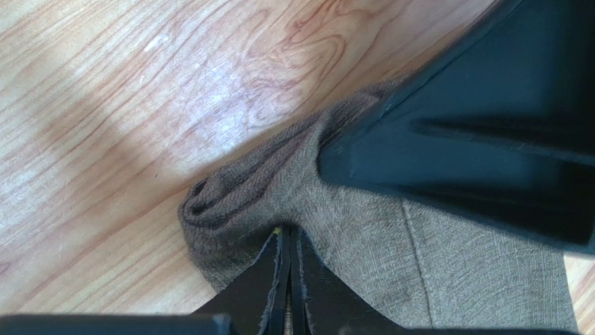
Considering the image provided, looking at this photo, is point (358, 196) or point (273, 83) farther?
point (358, 196)

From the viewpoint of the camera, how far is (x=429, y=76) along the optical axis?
114 mm

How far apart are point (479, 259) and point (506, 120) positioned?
110mm

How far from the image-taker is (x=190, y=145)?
0.137 meters

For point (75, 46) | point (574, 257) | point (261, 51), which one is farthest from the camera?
point (574, 257)

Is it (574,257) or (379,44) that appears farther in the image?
(574,257)

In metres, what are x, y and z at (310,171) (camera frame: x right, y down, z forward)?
(0.004, 0.001, 0.147)

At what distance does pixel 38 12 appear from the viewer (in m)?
0.112

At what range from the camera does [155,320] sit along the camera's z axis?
33 mm

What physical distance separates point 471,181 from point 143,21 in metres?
0.103

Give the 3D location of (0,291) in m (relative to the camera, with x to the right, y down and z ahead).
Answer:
(-0.086, 0.036, 0.121)

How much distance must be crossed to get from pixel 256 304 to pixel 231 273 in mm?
69

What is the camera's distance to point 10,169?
0.382 feet

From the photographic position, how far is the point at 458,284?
0.200m

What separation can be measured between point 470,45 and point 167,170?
9.2 centimetres

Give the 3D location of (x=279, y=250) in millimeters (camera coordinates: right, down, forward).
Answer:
(-5, 23, 120)

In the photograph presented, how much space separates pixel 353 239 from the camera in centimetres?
17.2

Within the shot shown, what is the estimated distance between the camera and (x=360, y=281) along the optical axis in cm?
17.7

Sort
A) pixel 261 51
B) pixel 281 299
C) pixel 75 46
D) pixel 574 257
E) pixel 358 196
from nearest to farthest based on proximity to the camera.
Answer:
pixel 281 299
pixel 75 46
pixel 261 51
pixel 358 196
pixel 574 257

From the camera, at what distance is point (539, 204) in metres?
0.114

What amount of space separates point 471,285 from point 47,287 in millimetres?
176

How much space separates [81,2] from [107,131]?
0.115 ft

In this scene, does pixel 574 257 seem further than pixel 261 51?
Yes
